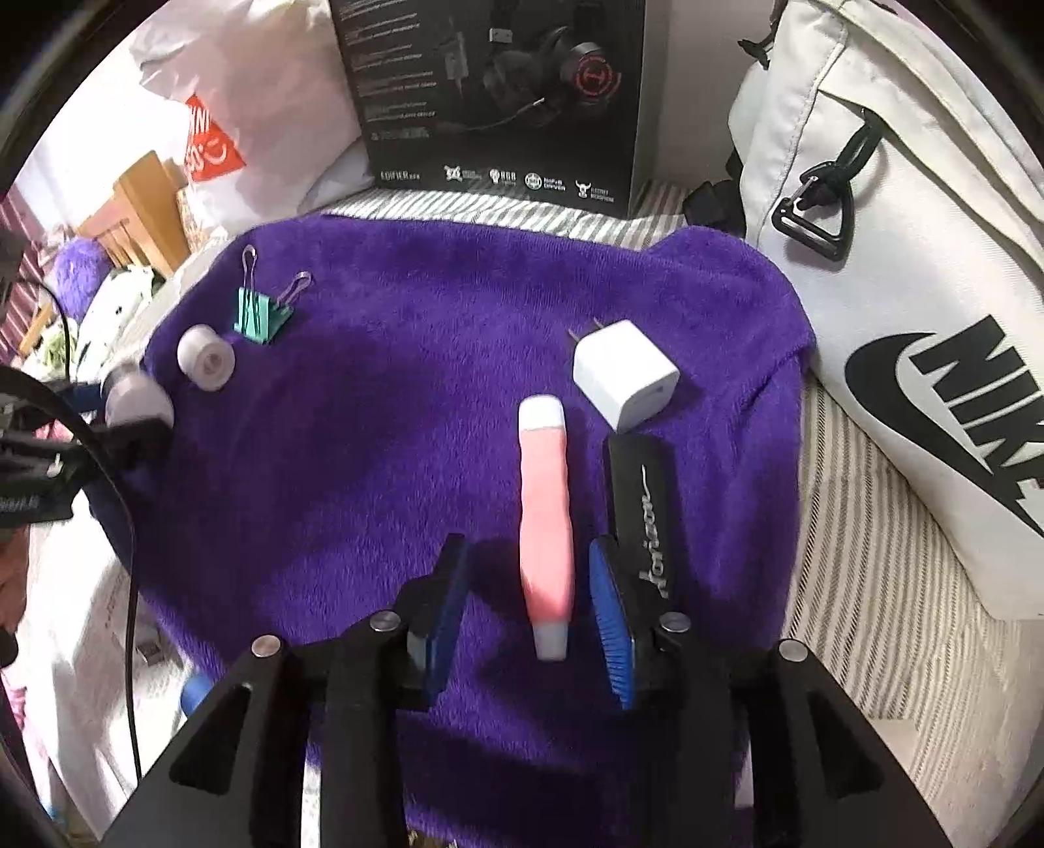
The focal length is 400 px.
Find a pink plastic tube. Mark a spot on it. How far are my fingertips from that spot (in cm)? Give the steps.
Where the fingertips would meet: pixel (533, 554), depth ≈ 12.9 cm
Pink plastic tube: pixel (547, 515), depth ≈ 12.3 cm
Ahead = object depth - fingertip depth = 12.3 - 12.9 = -0.6 cm
Right of the fingertips ≈ 0.4 cm
Down from the fingertips ≈ -1.4 cm
Straight-line distance = √(ahead² + right² + down²) = √((-0.6)² + 0.4² + (-1.4)²) = 1.6 cm
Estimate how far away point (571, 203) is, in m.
0.234
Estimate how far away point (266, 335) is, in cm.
18.1
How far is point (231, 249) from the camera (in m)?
0.196
